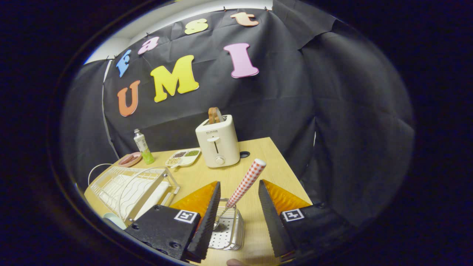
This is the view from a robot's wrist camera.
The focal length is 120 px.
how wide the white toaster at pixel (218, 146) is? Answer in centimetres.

13 centimetres

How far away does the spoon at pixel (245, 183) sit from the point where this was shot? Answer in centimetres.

12 centimetres

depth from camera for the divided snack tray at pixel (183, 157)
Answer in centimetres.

52 centimetres

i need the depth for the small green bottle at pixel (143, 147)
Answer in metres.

0.47 metres

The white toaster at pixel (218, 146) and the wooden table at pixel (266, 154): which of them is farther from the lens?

the wooden table

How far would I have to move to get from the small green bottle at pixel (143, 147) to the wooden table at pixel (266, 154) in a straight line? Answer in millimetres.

616 millimetres

